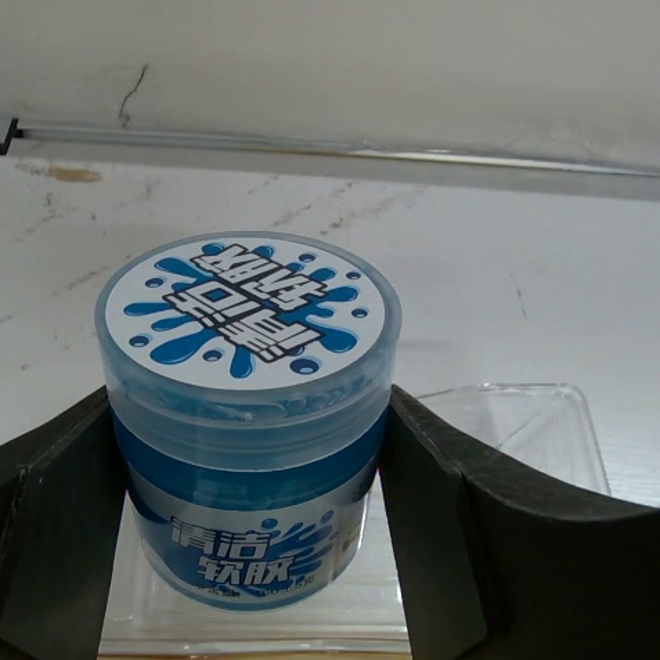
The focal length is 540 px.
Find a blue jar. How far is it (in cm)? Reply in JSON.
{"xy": [248, 342], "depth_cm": 9.7}
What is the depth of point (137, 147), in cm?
31.4
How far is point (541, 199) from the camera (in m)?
0.283
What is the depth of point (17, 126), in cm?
32.3
